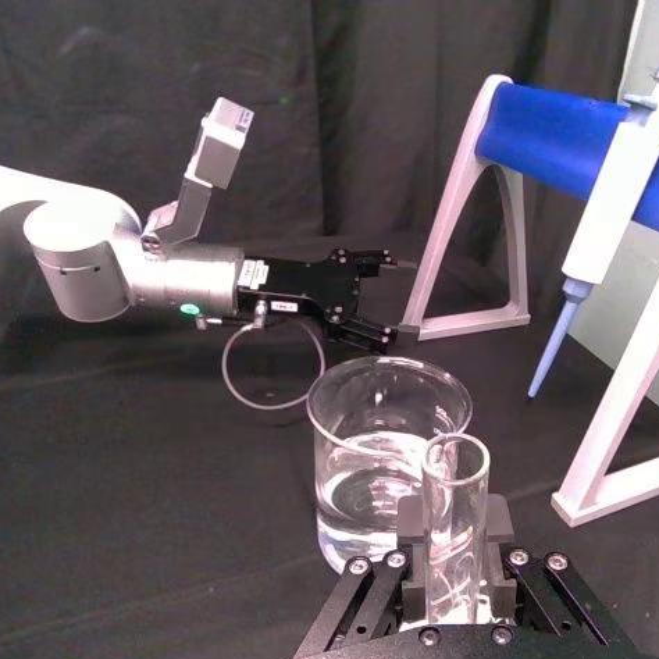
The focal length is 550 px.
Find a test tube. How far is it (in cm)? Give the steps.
Location: (456, 458)
Endpoints: (424, 529), (484, 529)
Apparent span = 484 − 424 = 60 px
Real span ≈ 1.5 cm
Distance from the camera = focal length × real span / apparent span = 550 × 1.5 / 60 = 13.8 cm
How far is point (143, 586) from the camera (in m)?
0.338
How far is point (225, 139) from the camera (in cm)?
33.3
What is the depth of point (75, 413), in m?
0.471
